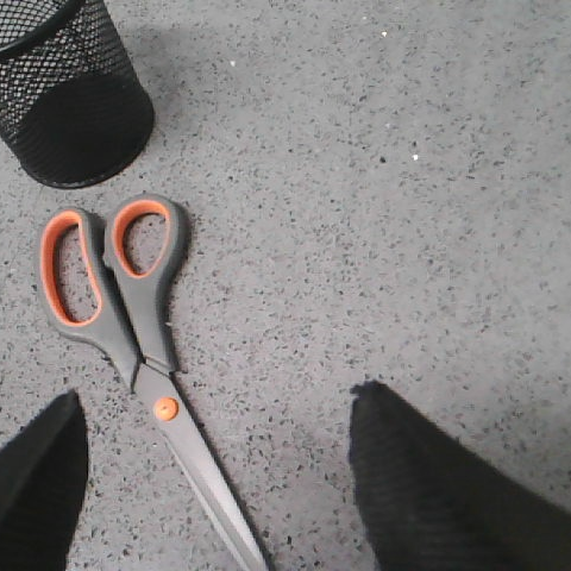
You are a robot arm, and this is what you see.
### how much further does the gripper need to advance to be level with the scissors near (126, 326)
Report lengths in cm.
Approx. 14.4 cm.

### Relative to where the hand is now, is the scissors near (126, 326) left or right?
Left.

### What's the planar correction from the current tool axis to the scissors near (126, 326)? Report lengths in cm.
Left by 4.2 cm, down by 4.6 cm.

